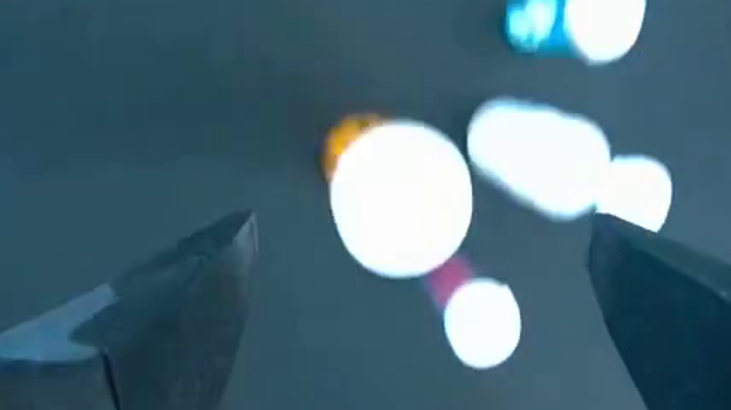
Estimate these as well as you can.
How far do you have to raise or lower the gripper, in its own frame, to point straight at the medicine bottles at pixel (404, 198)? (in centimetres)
The TCP, moving up or down in the tool frame to center on the medicine bottles at pixel (404, 198), needs to go 2.6 cm down.
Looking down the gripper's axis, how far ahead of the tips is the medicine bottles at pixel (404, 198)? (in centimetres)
For the fingertips to be even with the medicine bottles at pixel (404, 198), the arm must advance 7.0 cm.
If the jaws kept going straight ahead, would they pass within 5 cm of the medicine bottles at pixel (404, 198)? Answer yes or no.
yes
